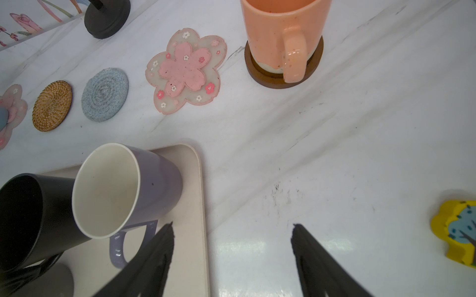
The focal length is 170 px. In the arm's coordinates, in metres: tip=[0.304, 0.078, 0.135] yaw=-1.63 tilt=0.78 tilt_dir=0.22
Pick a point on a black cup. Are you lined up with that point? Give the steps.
Black cup: at (40, 231)
Where the gripper would land, going straight down: (255, 210)
Error right in the picture: about -0.193 m
Error up in the picture: about -0.012 m
Picture right, in the arm's axes = (cos(yaw), sin(yaw)) = (cos(-1.63), sin(-1.63)) = (-0.059, -0.998)
Picture up, in the arm's axes = (-sin(yaw), cos(yaw)) = (0.998, -0.059)
Move = error right * picture right + error up * picture up = -0.193 * (-0.059, -0.998) + (-0.012) * (0.998, -0.059) = (-0.001, 0.193) m
Target = tip + move = (0.304, 0.078) + (-0.001, 0.193) = (0.303, 0.271) m
Length of the move = sqrt((-0.001)^2 + 0.193^2) = 0.193 m
Lined up (within 0.02 m)? 0.193 >= 0.02, so no
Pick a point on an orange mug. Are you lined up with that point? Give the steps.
Orange mug: at (285, 24)
Where the gripper would land, going straight down: (255, 210)
Error right in the picture: about 0.045 m
Error up in the picture: about 0.157 m
Picture right, in the arm's axes = (cos(yaw), sin(yaw)) = (cos(-1.63), sin(-1.63)) = (-0.059, -0.998)
Picture up, in the arm's axes = (-sin(yaw), cos(yaw)) = (0.998, -0.059)
Move = error right * picture right + error up * picture up = 0.045 * (-0.059, -0.998) + 0.157 * (0.998, -0.059) = (0.154, -0.054) m
Target = tip + move = (0.304, 0.078) + (0.154, -0.054) = (0.458, 0.024) m
Length of the move = sqrt(0.154^2 + (-0.054)^2) = 0.163 m
Lined up (within 0.02 m)? 0.163 >= 0.02, so no
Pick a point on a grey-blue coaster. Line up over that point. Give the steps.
Grey-blue coaster: at (104, 93)
Where the gripper would land, going straight down: (255, 210)
Error right in the picture: about -0.276 m
Error up in the picture: about 0.190 m
Picture right, in the arm's axes = (cos(yaw), sin(yaw)) = (cos(-1.63), sin(-1.63)) = (-0.059, -0.998)
Picture up, in the arm's axes = (-sin(yaw), cos(yaw)) = (0.998, -0.059)
Move = error right * picture right + error up * picture up = -0.276 * (-0.059, -0.998) + 0.190 * (0.998, -0.059) = (0.206, 0.264) m
Target = tip + move = (0.304, 0.078) + (0.206, 0.264) = (0.510, 0.342) m
Length of the move = sqrt(0.206^2 + 0.264^2) = 0.335 m
Already lined up (within 0.02 m)? 0.335 >= 0.02, so no
